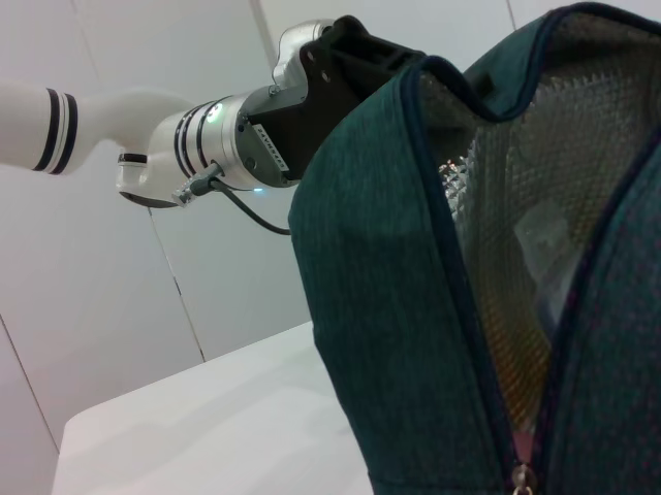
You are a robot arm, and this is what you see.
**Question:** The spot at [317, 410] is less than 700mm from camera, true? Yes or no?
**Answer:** Yes

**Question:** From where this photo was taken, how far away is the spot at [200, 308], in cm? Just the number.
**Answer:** 133.4

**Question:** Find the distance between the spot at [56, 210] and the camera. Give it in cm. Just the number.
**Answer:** 125.1

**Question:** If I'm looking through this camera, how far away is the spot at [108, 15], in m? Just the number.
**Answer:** 1.232

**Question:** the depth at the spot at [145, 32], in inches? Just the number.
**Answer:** 49.1

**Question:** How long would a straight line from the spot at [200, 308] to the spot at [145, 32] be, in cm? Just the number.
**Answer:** 57.0

